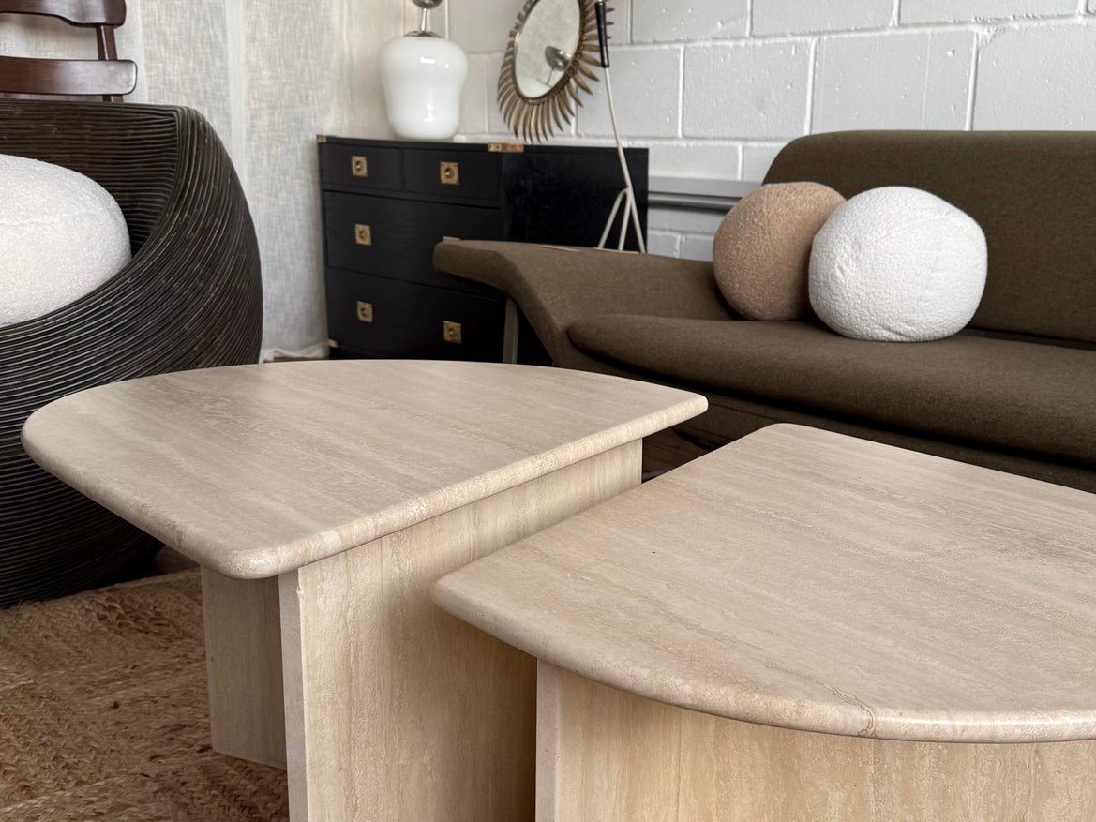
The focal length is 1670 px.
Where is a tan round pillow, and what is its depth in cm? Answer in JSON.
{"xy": [771, 248], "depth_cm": 265.6}
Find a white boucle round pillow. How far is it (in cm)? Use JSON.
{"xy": [898, 267], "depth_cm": 245.8}
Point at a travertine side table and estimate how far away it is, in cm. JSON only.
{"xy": [354, 595], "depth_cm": 157.4}
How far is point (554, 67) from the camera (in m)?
3.687
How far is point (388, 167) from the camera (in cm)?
362.9
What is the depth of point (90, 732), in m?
1.984
